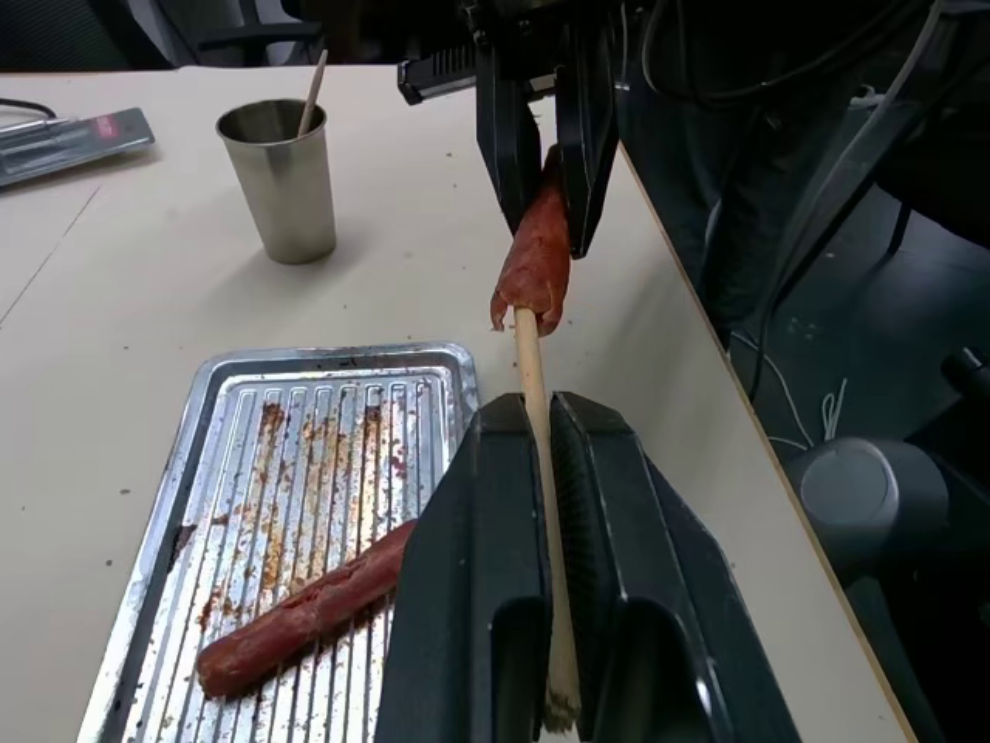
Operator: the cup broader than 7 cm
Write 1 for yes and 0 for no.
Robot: 0
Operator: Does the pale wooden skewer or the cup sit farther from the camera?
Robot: the cup
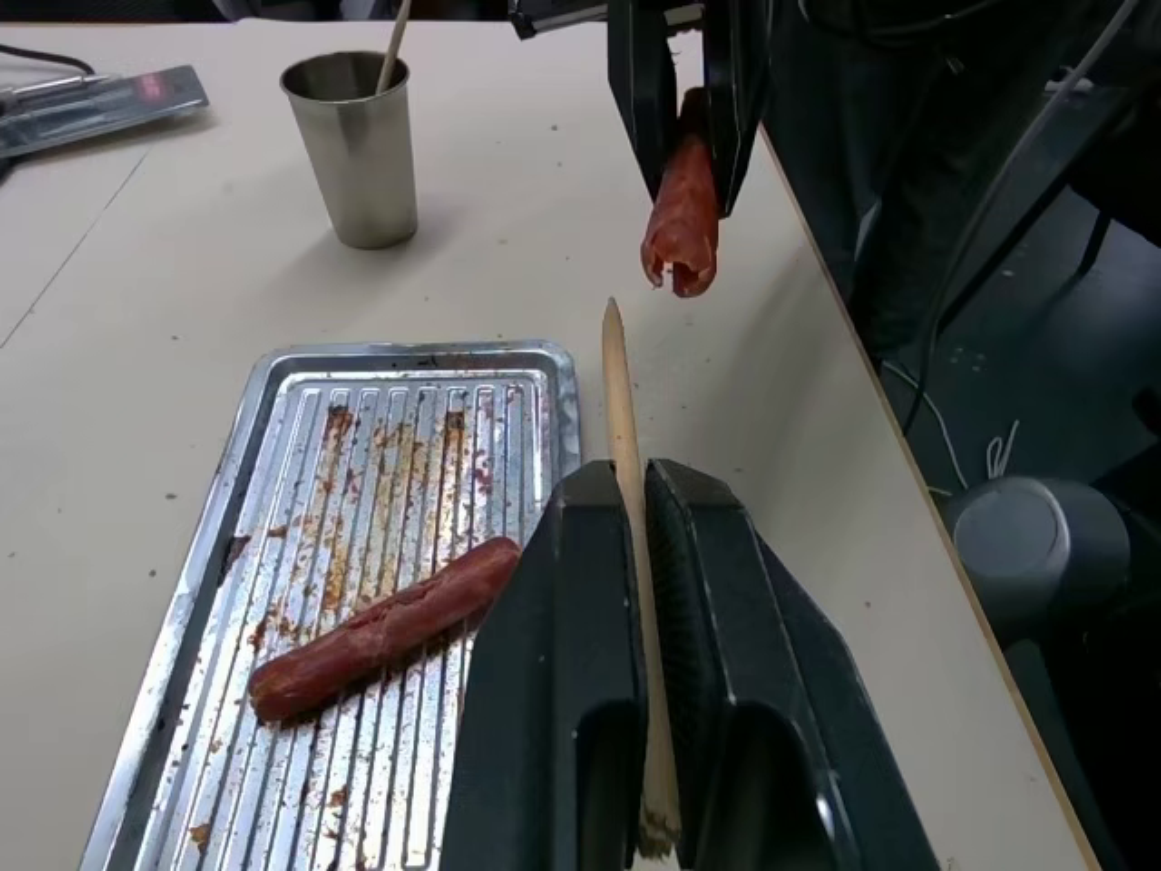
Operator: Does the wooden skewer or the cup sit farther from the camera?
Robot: the cup
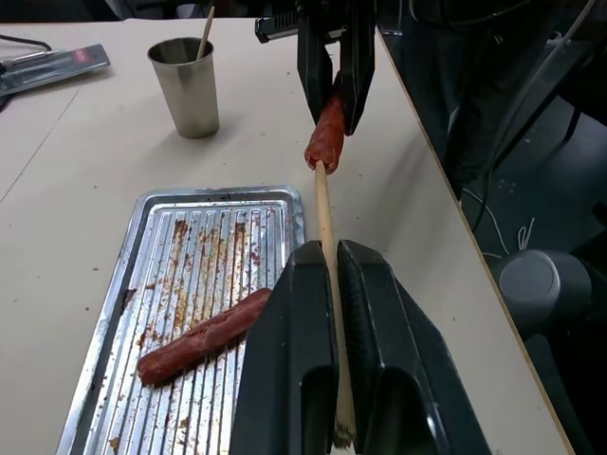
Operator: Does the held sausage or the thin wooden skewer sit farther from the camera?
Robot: the held sausage
